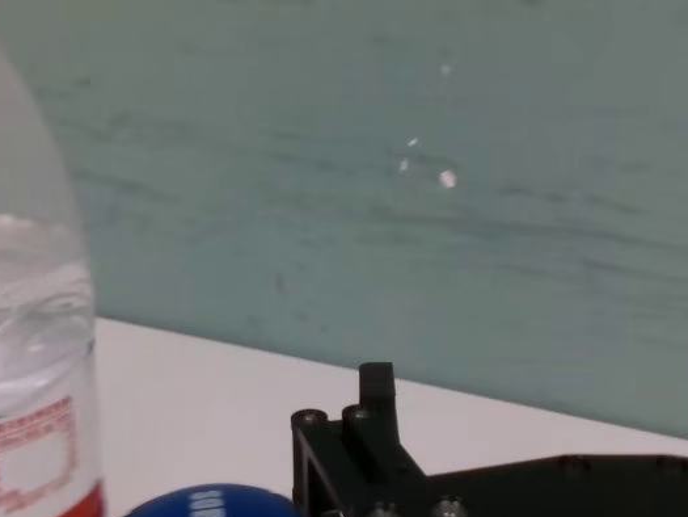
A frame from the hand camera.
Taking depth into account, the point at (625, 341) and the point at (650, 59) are 143mm apart.
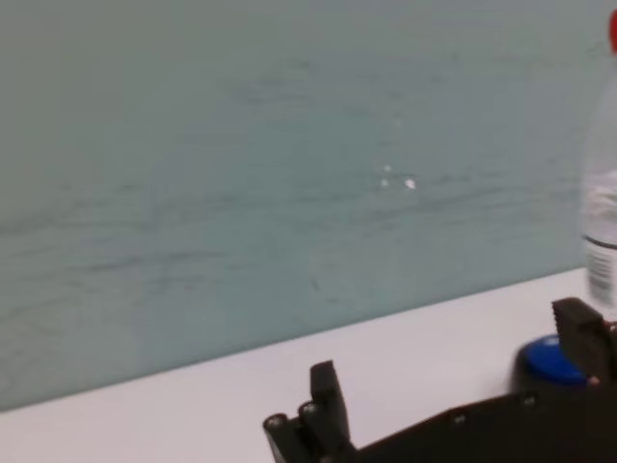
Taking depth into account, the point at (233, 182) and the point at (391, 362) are 198mm apart.
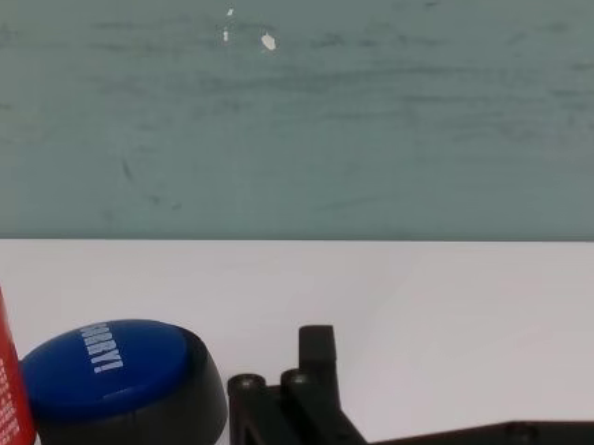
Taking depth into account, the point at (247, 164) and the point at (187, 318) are 124mm apart.
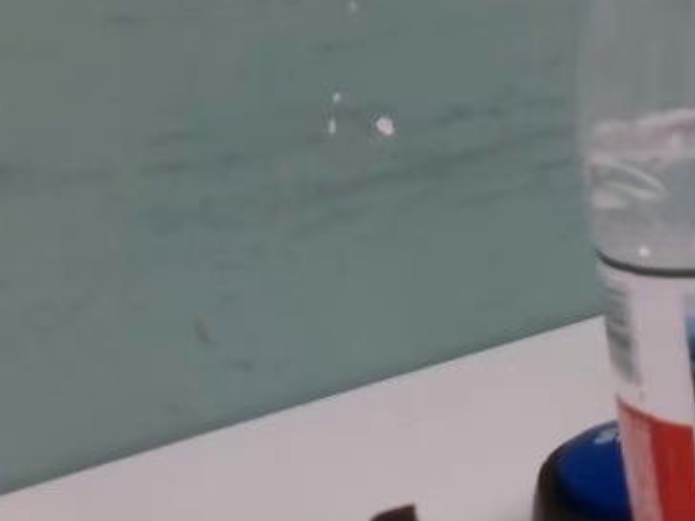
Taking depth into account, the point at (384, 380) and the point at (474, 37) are 173mm apart.
